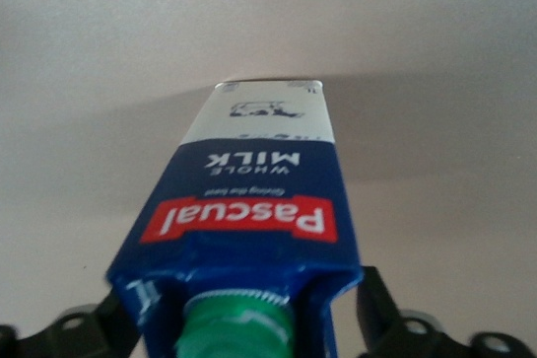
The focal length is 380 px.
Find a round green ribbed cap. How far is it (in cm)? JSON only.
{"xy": [233, 348], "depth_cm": 9.3}
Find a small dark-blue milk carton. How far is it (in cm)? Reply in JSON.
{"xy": [247, 200], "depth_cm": 12.6}
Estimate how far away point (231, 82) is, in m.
0.26
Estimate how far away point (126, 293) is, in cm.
10.2
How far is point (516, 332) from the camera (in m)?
0.37
